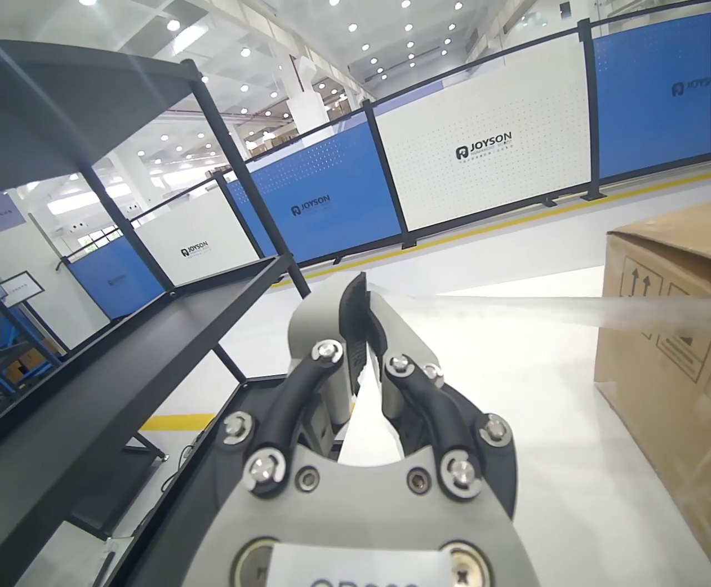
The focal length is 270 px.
Next: the point at <268, 43> or the point at <626, 168>, which is closer to the camera? -> the point at <626, 168>
Which one is less deep in the scene, the point at <230, 240> or the point at <435, 497>? -> the point at <435, 497>
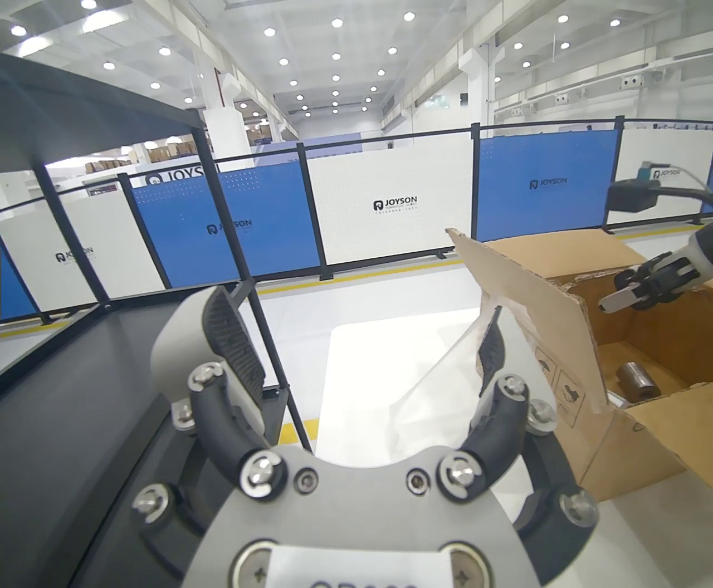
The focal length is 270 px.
Next: the point at <161, 280> or the point at <137, 65>, which is closer to the camera? -> the point at <161, 280>
Which one is less deep in the scene, the point at <616, 454> or the point at <542, 162>? -> the point at <616, 454>
